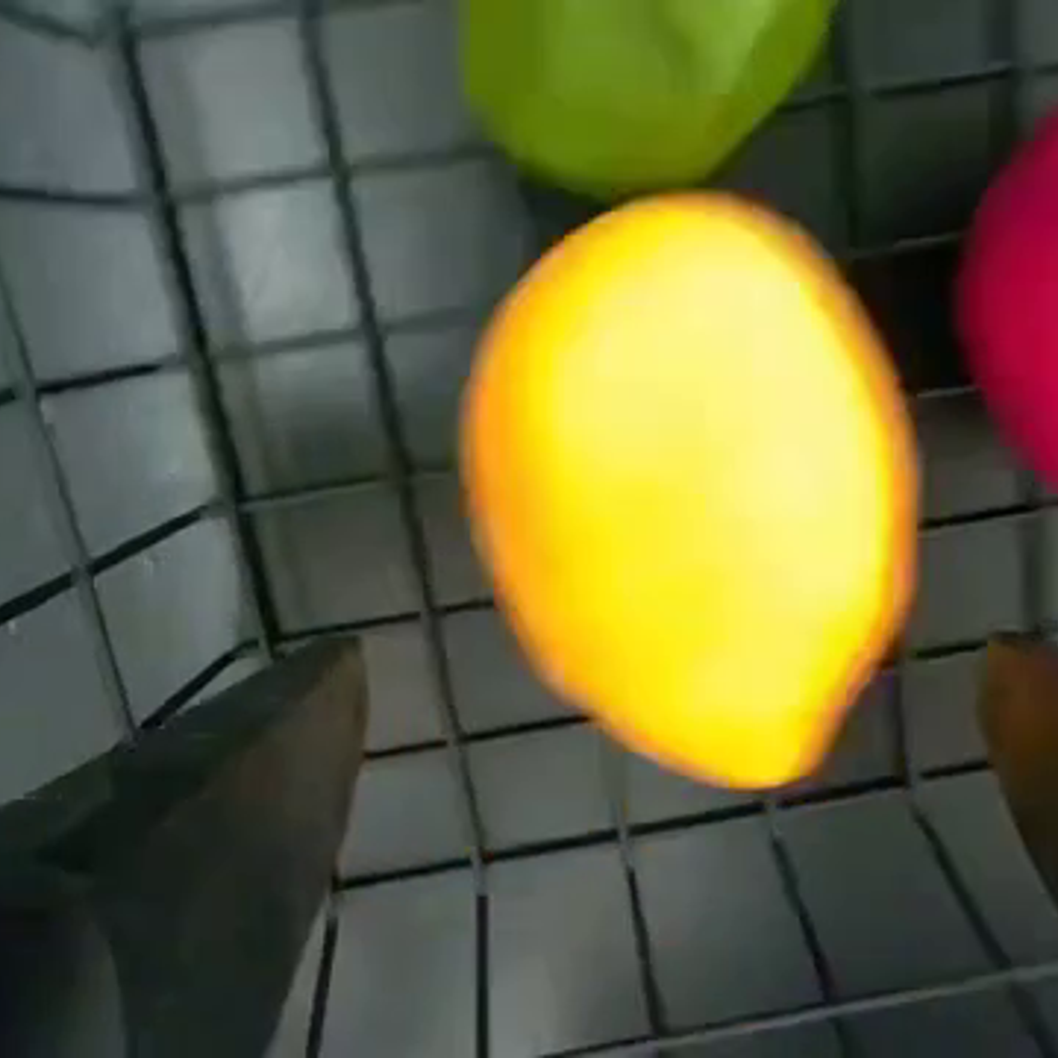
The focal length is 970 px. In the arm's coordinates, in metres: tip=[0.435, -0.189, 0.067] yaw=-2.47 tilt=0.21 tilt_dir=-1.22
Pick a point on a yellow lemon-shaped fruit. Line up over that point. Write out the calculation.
Yellow lemon-shaped fruit: pixel (686, 486)
Where the gripper would land: (678, 647)
Gap right in the image ≈ 0.000 m
Gap up in the image ≈ 0.021 m
Image right, in the arm's axes = (cos(yaw), sin(yaw)) = (cos(-2.47), sin(-2.47)) = (-0.783, -0.622)
Image up, in the arm's axes = (-sin(yaw), cos(yaw)) = (0.622, -0.783)
Move = gap right × image right + gap up × image up = 0.000 × (-0.783, -0.622) + 0.021 × (0.622, -0.783) = (0.013, -0.016) m
New position = tip + move = (0.435, -0.189) + (0.013, -0.016) = (0.448, -0.205) m
Distance to move = √(0.013² + (-0.016)²) = 0.021 m
Already lined up (within 0.02 m)? 0.021 ≥ 0.02, so no
